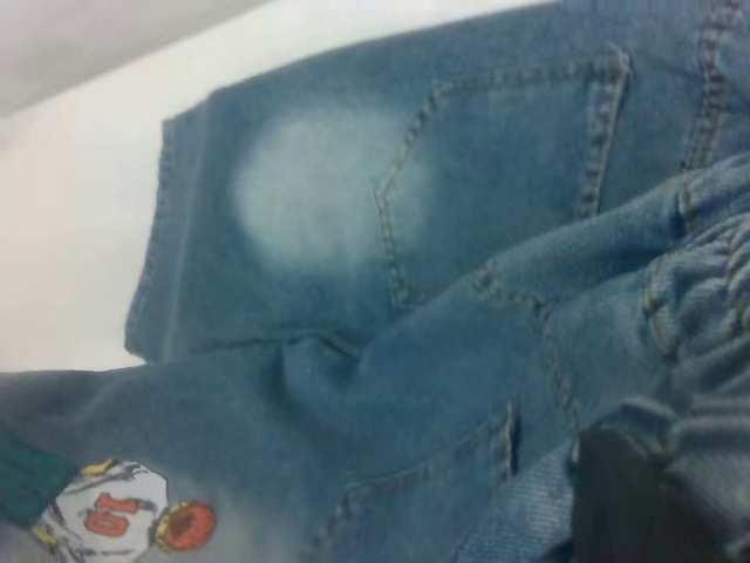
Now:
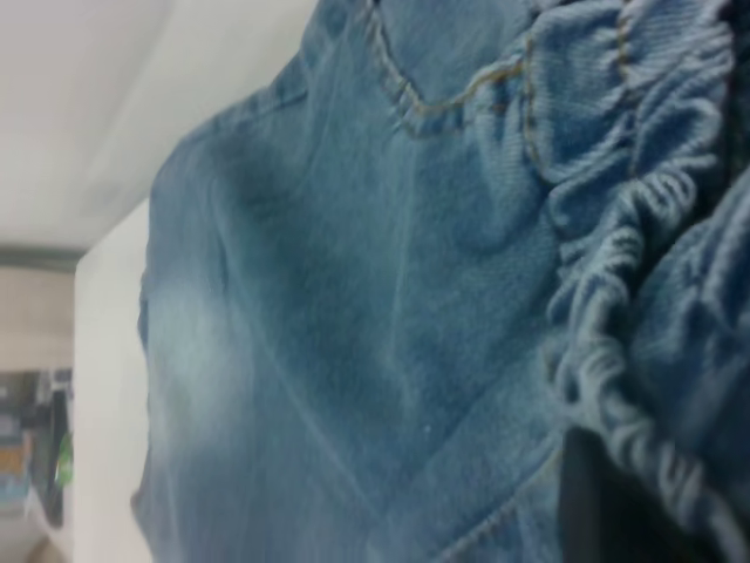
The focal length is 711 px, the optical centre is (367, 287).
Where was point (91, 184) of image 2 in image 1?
[63, 51]
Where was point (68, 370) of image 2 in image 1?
out of view
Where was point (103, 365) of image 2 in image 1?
[31, 227]
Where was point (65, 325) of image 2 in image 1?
out of view
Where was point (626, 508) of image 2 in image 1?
on the gripper
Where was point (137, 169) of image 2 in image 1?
[120, 47]
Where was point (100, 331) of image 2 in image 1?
[27, 196]
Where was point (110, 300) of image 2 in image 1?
[53, 166]
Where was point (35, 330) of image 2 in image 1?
out of view
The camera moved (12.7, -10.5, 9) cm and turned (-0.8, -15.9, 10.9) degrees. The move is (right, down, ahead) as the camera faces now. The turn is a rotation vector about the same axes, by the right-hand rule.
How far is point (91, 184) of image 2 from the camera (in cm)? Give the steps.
Match in image 1: (63, 51)
Lens distortion: small
Corrected for the turn = (63, 51) rotated by (0.8, 15.9, -10.9) degrees = (239, 99)
Parallax in x = 239 - 91 = 148 px
Pixels from centre = 239 - 367 = -128 px
Depth = (focal length · move right - pixels from centre · move ahead) / parallax = (711 · 12.7 - (-128) · 9) / 148 = (9029.7 - (-1152)) / 148 = 10181.7 / 148 = 68.8 cm
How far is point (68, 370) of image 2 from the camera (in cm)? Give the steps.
Match in image 1: out of view, so can't triangulate
Depth ≈ 99.7 cm
